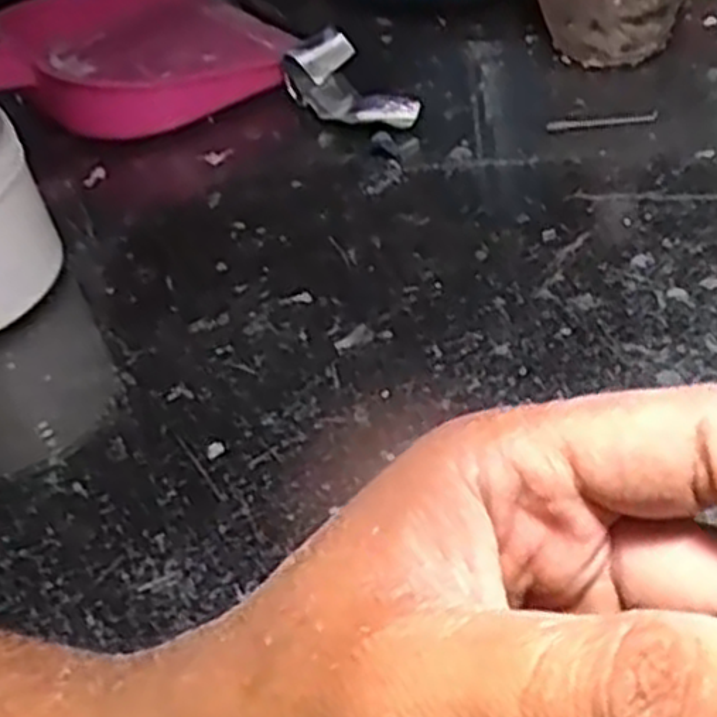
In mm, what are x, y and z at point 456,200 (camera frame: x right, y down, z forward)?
(40, -65, 426)

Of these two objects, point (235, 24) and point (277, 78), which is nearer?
point (277, 78)

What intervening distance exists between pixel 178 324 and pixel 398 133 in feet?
0.470

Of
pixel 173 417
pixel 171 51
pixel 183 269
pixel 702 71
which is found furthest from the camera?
pixel 171 51

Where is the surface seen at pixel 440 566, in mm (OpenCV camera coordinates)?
(13, 33, 165)

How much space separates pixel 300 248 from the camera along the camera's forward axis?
421mm

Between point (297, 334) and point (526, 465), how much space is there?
0.720 feet

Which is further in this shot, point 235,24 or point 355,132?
point 235,24

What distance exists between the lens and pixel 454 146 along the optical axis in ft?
1.491

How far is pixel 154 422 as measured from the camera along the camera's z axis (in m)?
0.362

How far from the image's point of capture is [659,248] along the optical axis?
0.380m

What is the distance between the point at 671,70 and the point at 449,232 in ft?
0.540

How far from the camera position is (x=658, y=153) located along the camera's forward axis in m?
0.430

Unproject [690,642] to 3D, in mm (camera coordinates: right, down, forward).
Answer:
(42, 36, 128)

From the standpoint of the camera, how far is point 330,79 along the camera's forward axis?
0.504 m

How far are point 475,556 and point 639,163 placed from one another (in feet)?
0.981

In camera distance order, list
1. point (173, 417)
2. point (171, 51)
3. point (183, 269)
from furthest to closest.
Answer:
1. point (171, 51)
2. point (183, 269)
3. point (173, 417)

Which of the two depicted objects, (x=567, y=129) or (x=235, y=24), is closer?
(x=567, y=129)

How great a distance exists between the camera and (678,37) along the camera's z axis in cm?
49.9

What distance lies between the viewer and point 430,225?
1.357 ft

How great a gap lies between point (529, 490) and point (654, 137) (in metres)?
0.312

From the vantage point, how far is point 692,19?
0.507 m
